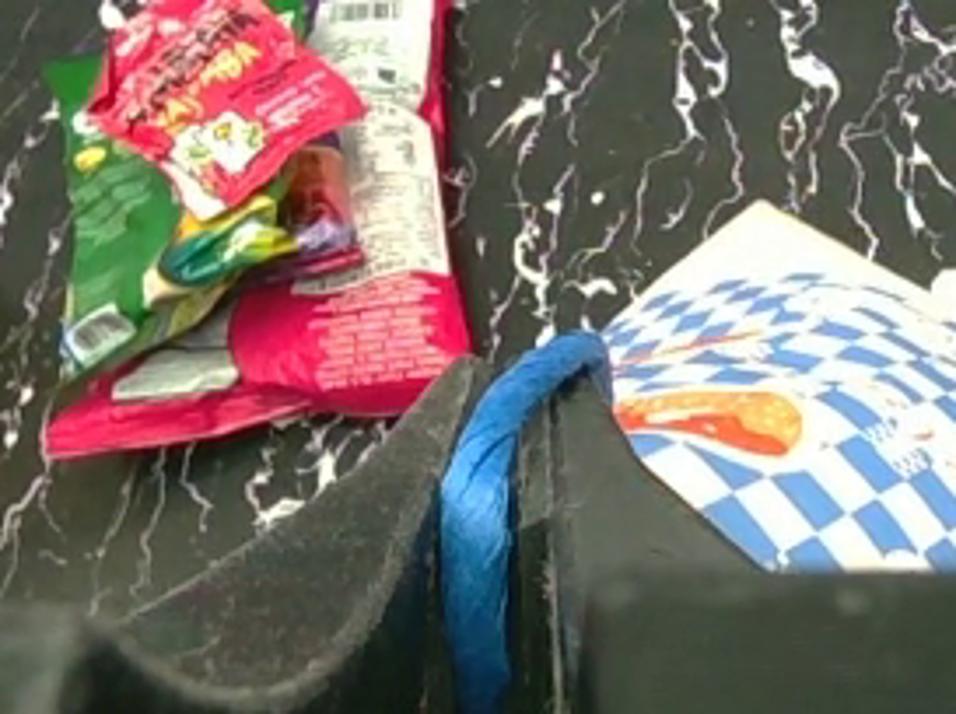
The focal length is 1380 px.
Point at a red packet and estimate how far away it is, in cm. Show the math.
Position in the image: (208, 89)
Edge pixels: (152, 157), (283, 26)
Size in the image = sqrt((283 - 152)**2 + (157 - 26)**2) = 185 px
Real size ~ 7.9 cm
Distance = focal length * real size / size in the image = 1380 * 7.9 / 185 = 58.9 cm
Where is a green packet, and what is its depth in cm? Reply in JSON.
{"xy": [152, 264], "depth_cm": 56.1}
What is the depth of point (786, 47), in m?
0.675
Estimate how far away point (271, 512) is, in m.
0.596
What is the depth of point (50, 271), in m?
0.684
